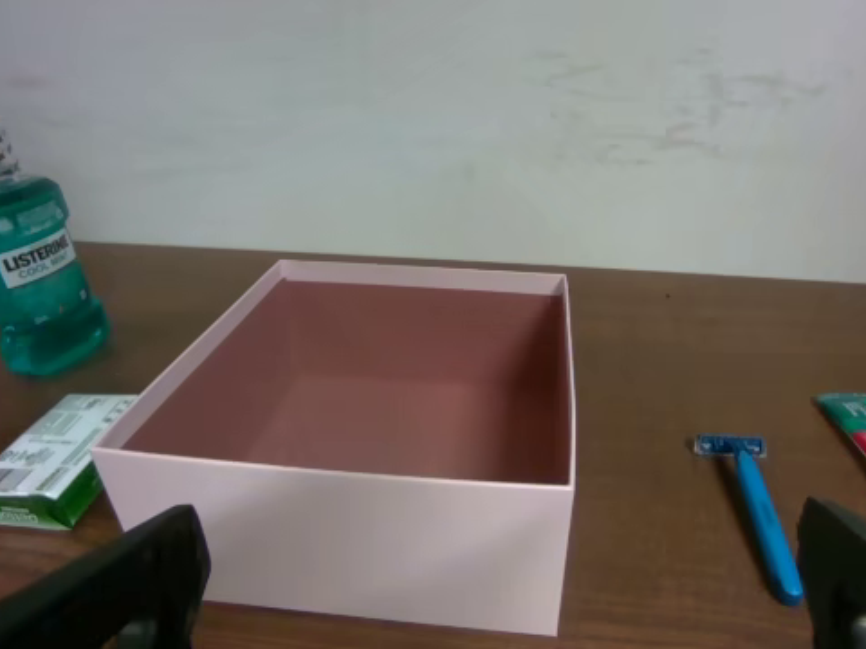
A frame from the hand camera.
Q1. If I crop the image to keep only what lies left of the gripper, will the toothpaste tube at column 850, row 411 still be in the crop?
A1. no

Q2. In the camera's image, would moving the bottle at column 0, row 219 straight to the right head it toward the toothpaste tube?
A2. yes

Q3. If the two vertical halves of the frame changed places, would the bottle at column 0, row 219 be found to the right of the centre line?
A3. yes

